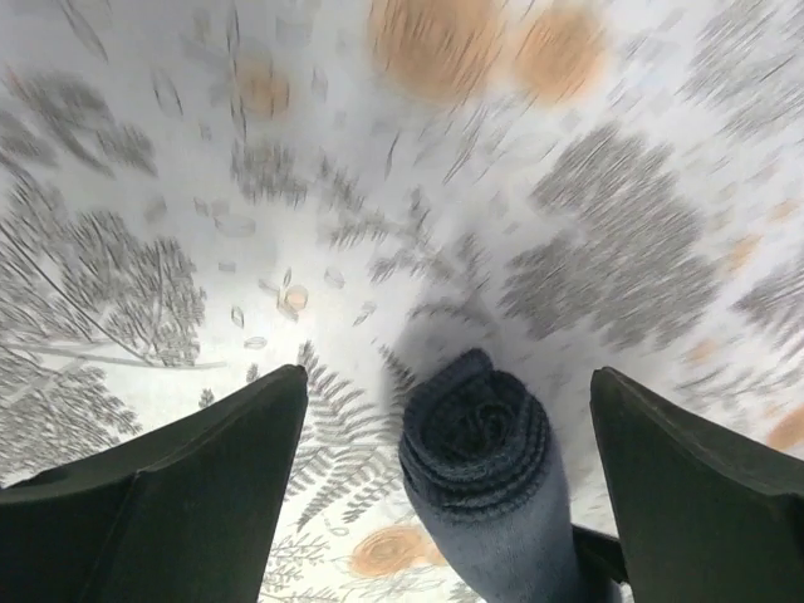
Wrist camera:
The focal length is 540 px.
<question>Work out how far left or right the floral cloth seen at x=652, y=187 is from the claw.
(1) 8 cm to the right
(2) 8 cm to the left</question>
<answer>1</answer>
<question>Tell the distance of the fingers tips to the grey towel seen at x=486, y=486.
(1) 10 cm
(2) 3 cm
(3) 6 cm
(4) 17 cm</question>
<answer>3</answer>
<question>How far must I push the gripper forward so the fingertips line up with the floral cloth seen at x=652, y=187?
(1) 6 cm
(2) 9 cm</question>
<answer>2</answer>
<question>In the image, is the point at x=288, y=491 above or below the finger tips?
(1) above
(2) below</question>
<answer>2</answer>
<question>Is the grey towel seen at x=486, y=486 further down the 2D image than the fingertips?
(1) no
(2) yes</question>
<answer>2</answer>
